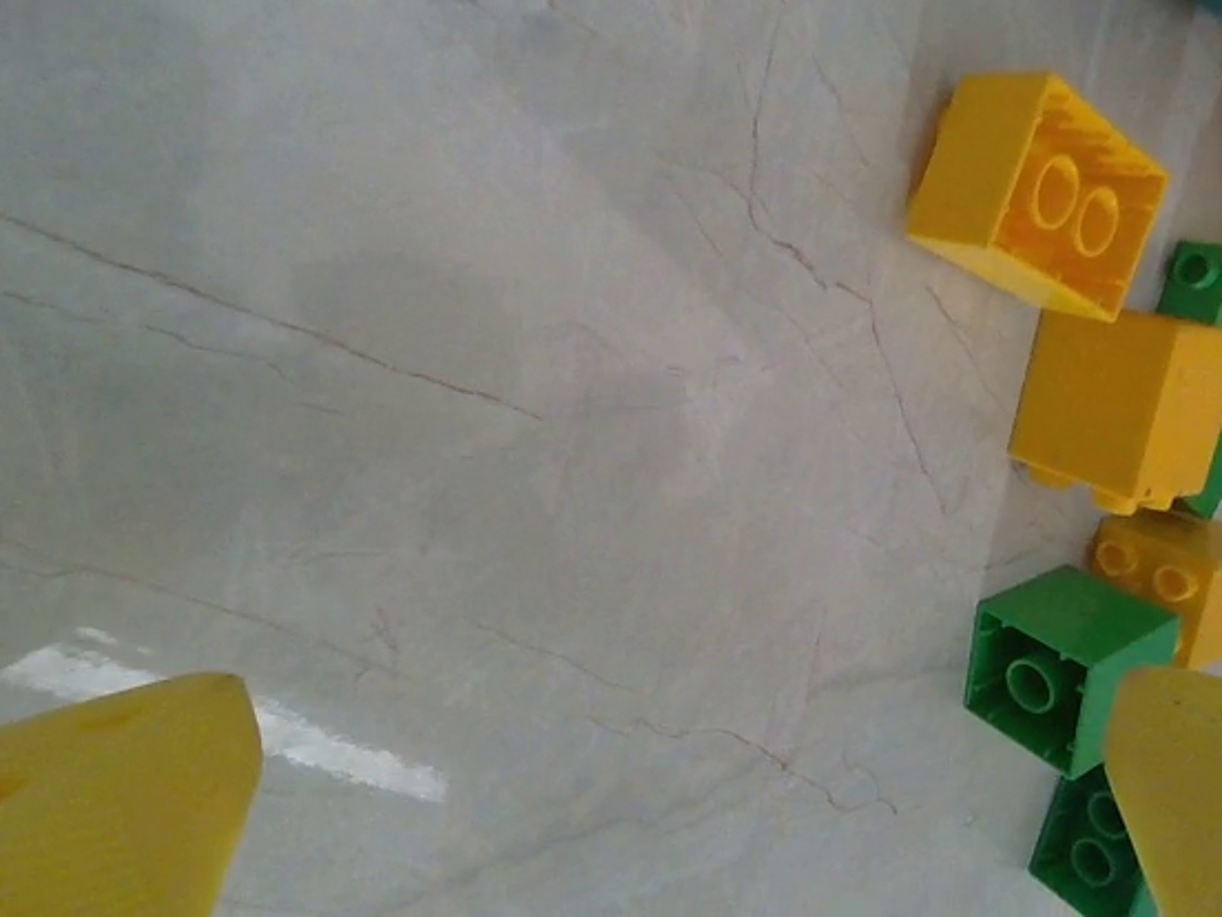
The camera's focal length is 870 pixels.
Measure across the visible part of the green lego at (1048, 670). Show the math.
Actual size ≈ 4.6 cm
Endpoints: (1005, 734), (1106, 586)
Size in the image = √((1106 - 1005)² + (734 - 586)²) = 179 px
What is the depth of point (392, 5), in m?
0.108
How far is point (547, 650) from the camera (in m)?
0.147
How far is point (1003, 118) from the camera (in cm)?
15.0
